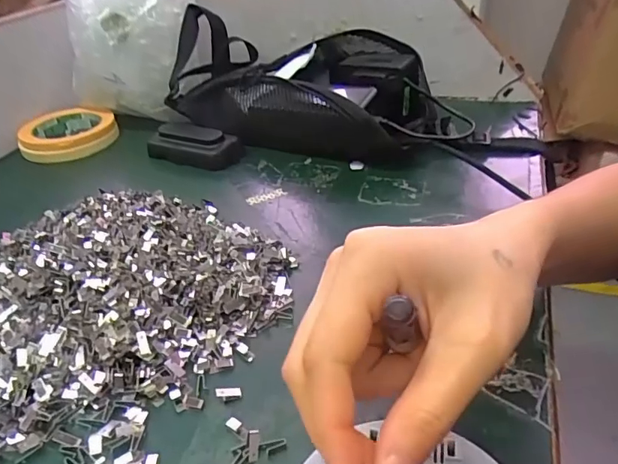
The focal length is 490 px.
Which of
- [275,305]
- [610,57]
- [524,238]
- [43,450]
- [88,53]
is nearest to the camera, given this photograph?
[524,238]

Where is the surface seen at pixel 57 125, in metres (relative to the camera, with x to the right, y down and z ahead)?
(-0.318, -0.135, 0.622)

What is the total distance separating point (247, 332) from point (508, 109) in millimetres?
421

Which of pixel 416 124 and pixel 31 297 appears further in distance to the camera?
pixel 416 124

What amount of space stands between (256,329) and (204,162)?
0.247 metres

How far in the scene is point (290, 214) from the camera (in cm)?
42.0

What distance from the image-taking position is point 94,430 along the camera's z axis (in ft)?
0.863

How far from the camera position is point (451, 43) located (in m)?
0.568

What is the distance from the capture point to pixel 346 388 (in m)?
0.159

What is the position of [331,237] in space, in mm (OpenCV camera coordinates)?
(18, 4, 392)

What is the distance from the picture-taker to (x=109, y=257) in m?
0.358

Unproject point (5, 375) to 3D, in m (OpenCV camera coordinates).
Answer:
(-0.178, 0.084, 0.289)

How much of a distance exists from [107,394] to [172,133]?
1.051ft

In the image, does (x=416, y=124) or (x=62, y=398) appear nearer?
(x=62, y=398)

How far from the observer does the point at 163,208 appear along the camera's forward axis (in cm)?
42.2

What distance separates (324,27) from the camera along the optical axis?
588mm

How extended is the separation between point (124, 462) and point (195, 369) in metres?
0.062

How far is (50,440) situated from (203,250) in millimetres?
152

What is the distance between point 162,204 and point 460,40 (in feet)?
1.268

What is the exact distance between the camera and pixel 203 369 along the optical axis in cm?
29.3

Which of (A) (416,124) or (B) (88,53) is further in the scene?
(B) (88,53)

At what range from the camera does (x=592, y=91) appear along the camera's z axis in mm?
1342

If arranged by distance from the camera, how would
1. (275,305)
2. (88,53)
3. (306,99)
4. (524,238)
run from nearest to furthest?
(524,238) < (275,305) < (306,99) < (88,53)
